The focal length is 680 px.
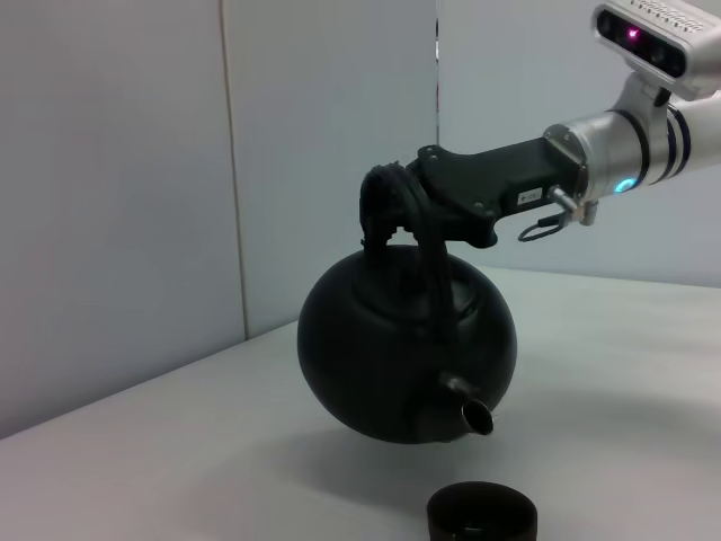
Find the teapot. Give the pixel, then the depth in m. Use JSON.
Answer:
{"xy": [394, 351], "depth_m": 0.355}

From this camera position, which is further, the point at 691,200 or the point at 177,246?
the point at 691,200

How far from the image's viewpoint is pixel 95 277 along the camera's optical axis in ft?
1.804

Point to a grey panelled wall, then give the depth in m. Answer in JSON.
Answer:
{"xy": [170, 169], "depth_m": 0.597}

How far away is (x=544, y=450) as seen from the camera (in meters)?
0.443

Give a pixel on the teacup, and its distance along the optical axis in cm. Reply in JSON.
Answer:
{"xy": [481, 515], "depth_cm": 34.5}

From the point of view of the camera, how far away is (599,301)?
78.9 centimetres

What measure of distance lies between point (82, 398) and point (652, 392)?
445 millimetres

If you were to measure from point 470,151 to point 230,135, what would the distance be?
1.407 feet

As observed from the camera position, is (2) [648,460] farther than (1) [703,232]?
No

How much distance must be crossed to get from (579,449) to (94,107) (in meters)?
0.428

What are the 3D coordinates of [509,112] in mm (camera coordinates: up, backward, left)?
(216, -924, -210)

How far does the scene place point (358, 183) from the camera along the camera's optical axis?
0.836m

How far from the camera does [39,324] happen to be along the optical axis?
0.518 meters

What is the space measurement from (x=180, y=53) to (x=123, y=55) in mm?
59

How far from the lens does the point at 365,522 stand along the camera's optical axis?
0.373m

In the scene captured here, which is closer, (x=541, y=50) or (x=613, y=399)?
(x=613, y=399)

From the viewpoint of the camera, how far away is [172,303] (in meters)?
0.617

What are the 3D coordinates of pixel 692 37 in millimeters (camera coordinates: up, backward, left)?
(124, -363, -178)

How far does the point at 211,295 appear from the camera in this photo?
65.4 cm
